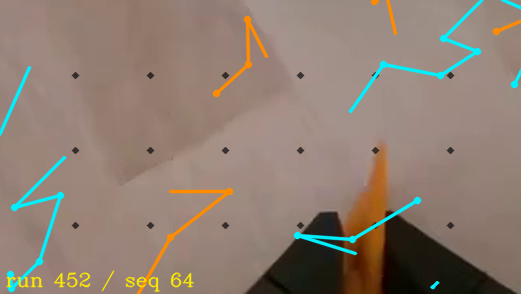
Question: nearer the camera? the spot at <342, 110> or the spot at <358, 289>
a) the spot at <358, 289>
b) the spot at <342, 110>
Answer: a

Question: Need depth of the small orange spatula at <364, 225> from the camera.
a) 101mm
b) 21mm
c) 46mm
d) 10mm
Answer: a

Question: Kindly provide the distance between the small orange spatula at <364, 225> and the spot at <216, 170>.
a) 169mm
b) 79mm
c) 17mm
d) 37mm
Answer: d

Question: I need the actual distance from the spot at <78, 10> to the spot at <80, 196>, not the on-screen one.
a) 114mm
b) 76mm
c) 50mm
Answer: c

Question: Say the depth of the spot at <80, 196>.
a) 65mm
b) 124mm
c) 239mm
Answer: b

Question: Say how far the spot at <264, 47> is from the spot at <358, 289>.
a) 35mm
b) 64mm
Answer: b

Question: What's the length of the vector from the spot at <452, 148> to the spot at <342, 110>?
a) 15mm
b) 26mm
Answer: b

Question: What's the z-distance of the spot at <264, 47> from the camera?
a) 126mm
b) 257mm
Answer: a

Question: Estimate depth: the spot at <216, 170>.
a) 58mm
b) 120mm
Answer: b

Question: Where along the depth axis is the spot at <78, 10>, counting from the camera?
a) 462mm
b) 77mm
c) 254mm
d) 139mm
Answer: d

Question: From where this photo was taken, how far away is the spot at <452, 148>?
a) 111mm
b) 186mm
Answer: a

